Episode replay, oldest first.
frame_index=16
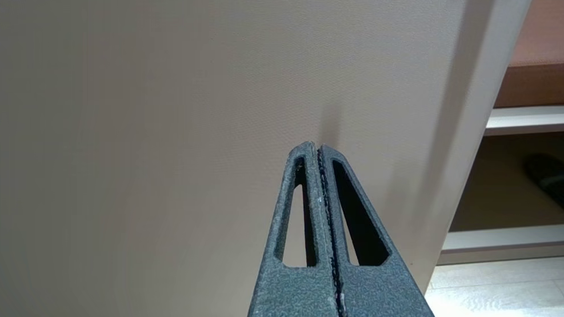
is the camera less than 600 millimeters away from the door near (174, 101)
yes
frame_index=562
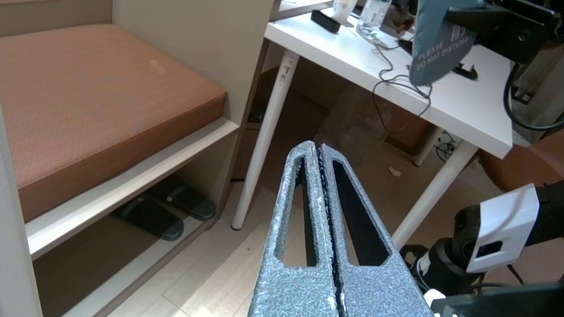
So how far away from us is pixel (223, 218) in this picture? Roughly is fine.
Its depth is about 1335 millimeters.
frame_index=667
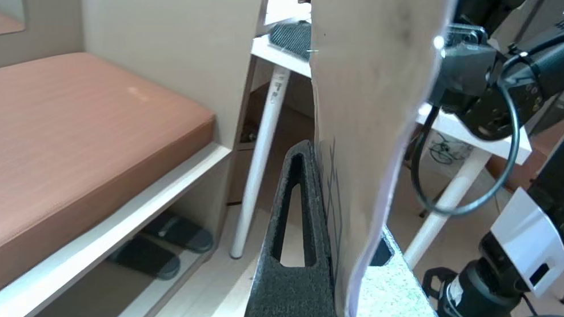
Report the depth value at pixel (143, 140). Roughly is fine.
Its depth is about 783 millimeters.
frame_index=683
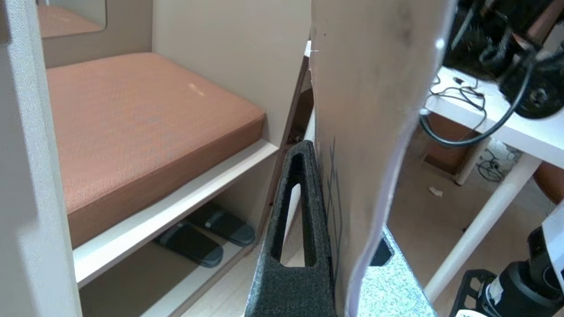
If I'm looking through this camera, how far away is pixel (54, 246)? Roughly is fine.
About 373 millimeters.
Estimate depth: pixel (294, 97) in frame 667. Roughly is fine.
2199 millimeters or so.
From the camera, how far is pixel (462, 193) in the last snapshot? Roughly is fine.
About 1895 millimeters from the camera.
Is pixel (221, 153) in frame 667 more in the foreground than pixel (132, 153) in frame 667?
no
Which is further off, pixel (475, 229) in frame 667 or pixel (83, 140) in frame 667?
The farther one is pixel (475, 229) in frame 667.
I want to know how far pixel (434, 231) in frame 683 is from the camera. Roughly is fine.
Approximately 1594 millimeters.
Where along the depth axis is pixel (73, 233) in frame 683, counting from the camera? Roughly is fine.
It's roughly 609 millimeters from the lens.
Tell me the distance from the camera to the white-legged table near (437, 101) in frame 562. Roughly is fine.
Roughly 803 millimeters from the viewpoint.
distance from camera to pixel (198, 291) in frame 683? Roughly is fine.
Roughly 1035 millimeters from the viewpoint.
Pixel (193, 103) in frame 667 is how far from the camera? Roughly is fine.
Pixel (193, 103) in frame 667 sits about 964 millimeters away.
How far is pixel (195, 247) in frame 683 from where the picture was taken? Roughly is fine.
Roughly 1110 millimeters from the viewpoint.
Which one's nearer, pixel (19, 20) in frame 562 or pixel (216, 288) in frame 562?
Pixel (19, 20) in frame 562 is nearer.
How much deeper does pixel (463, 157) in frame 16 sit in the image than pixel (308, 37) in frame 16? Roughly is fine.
Estimated 137 millimeters.
